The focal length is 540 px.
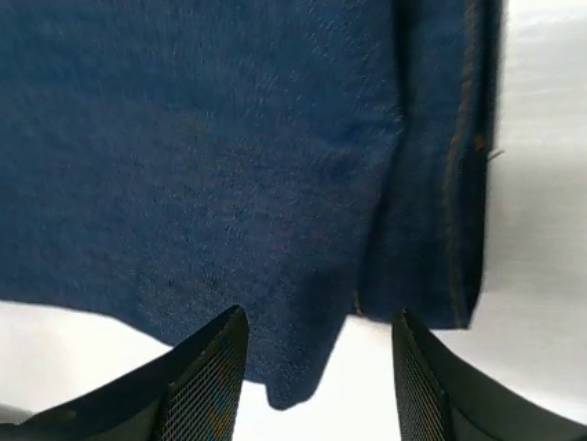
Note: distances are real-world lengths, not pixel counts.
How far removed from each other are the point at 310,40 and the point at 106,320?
0.755 feet

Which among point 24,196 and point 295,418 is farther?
point 295,418

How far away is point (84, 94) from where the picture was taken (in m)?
0.219

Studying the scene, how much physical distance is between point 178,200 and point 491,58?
12.6 cm

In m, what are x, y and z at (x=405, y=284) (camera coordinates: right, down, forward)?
(0.041, 0.023, 0.194)

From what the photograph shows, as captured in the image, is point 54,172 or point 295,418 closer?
point 54,172

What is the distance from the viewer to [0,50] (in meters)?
0.227

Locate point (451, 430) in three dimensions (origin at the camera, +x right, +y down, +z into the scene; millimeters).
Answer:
(21, 28, 68)

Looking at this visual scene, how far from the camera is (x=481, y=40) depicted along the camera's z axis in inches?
6.11

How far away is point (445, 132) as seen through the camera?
167 mm

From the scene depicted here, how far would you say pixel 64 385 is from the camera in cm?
39.7

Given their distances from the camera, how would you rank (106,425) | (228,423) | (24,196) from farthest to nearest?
1. (24,196)
2. (228,423)
3. (106,425)

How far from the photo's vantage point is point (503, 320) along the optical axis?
21.1cm

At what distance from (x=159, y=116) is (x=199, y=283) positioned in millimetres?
67

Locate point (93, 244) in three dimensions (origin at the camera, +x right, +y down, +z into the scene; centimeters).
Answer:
(-8.9, 1.1, 24.7)

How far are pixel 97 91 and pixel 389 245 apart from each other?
12.6 centimetres

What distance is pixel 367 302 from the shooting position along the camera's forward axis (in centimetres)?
20.3

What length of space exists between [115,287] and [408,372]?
176mm

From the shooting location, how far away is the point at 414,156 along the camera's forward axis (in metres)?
0.175

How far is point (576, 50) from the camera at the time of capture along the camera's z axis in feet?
0.507

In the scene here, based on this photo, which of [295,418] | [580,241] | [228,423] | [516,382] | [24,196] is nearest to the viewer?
[228,423]

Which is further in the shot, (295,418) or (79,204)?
(295,418)

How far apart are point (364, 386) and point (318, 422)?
47 mm
